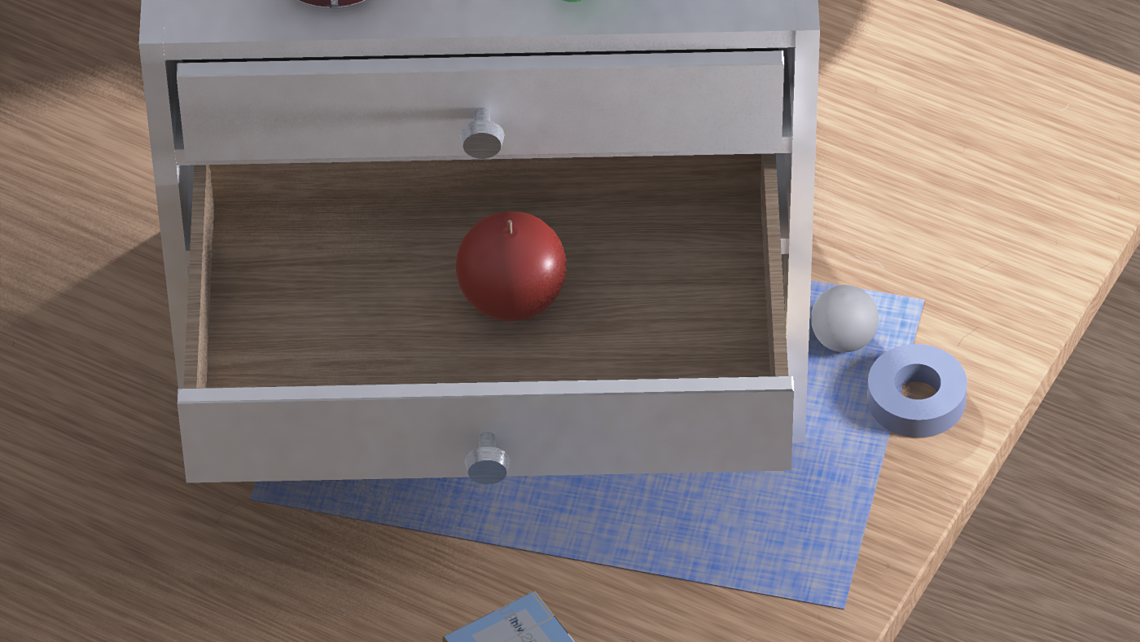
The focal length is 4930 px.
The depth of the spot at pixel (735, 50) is 10.4 feet.
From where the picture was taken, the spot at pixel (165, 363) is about 11.2 feet away.
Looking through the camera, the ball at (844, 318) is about 11.0 feet away.
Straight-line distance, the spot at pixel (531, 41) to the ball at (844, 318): 1.4 feet.
